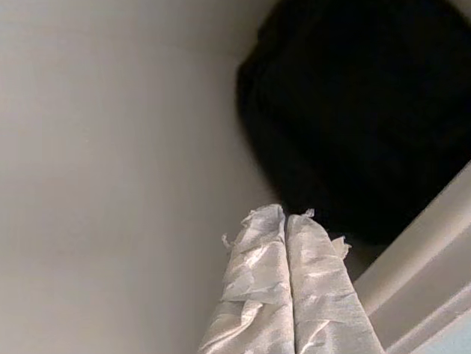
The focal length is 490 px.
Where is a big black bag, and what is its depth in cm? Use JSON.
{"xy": [376, 95], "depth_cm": 55.8}
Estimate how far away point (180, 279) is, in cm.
47.6
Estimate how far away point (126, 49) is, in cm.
72.4
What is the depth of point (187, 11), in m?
0.71
